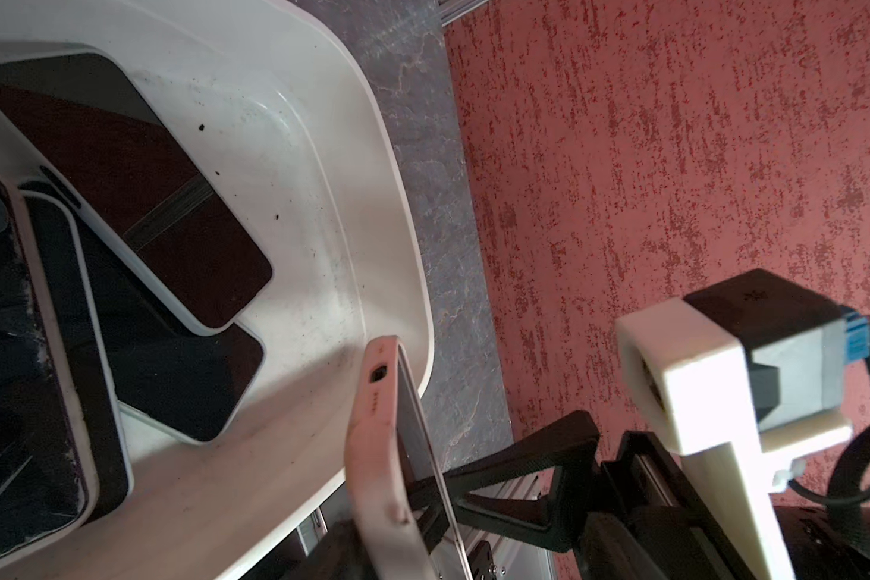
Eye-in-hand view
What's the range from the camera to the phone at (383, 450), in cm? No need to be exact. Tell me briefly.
The phone at (383, 450) appears at a camera distance of 9cm.
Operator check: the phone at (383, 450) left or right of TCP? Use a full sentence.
Relative to my fingers, the phone at (383, 450) is on my left.
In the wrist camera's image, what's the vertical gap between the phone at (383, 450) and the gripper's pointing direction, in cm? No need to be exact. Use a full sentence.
In the eye-in-hand camera, the up/down gap between the gripper's aim and the phone at (383, 450) is 2cm up.
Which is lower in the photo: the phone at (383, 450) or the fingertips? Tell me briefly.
In the photo, the fingertips appear lower than the phone at (383, 450).
